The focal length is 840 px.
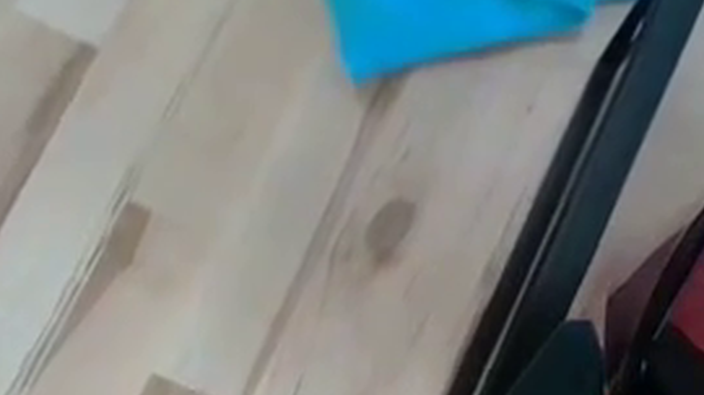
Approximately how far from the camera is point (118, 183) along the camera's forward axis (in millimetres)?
415

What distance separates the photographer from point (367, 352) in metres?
0.391

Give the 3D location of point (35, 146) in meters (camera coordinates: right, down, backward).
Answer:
(-0.139, -0.023, -0.422)

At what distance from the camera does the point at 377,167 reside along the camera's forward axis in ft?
1.318

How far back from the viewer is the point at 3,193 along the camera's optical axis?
1.378 feet

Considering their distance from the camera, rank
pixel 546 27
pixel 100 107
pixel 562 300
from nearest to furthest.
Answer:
pixel 562 300 → pixel 546 27 → pixel 100 107

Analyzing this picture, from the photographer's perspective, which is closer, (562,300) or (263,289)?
(562,300)

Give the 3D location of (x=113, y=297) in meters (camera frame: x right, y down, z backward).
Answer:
(-0.103, 0.045, -0.408)

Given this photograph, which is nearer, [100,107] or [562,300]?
[562,300]

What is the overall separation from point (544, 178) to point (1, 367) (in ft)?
0.837

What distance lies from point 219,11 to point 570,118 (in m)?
0.173

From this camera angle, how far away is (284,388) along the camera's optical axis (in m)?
0.393

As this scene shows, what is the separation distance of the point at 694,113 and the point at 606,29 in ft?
0.536

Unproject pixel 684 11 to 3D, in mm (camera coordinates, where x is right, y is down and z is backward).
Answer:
(90, -51, -218)

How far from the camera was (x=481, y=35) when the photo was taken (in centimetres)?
39.0

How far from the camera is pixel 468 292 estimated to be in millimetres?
388

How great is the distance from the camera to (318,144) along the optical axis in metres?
0.407

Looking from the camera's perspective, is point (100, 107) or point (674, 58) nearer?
point (674, 58)

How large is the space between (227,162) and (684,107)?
0.229m

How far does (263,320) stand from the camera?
398 mm

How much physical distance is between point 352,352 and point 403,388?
29 mm

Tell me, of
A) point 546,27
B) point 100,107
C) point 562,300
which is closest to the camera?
point 562,300
